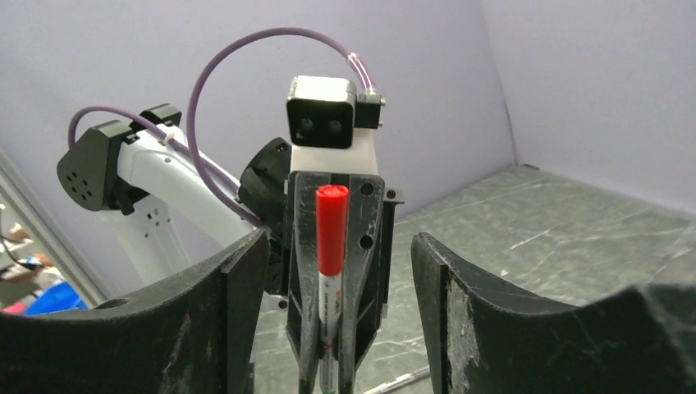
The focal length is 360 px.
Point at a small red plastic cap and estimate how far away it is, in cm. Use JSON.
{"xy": [331, 193], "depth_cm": 13.5}
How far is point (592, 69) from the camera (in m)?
0.611
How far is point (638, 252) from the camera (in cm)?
51.0
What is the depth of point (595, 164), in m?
0.696
